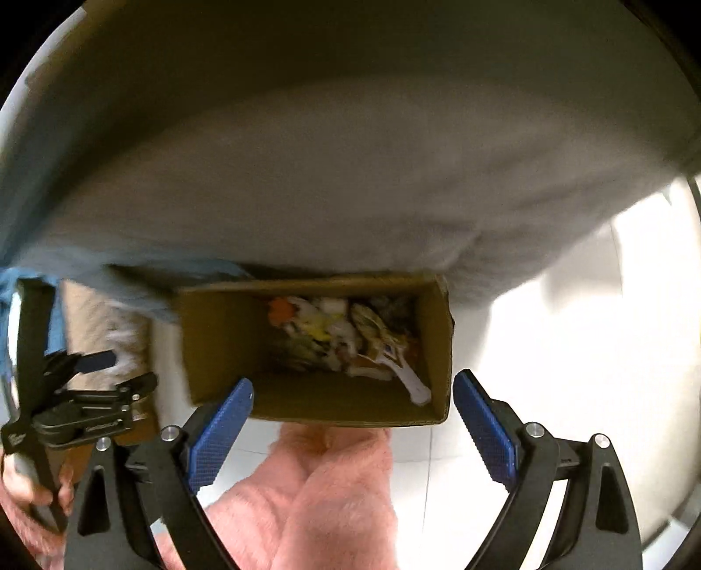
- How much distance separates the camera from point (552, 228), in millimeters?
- Around 168 mm
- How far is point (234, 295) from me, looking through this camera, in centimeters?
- Around 50.3 cm
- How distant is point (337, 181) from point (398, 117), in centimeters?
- Around 5.5 cm
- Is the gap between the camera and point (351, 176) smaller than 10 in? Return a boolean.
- True
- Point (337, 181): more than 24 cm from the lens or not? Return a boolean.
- False
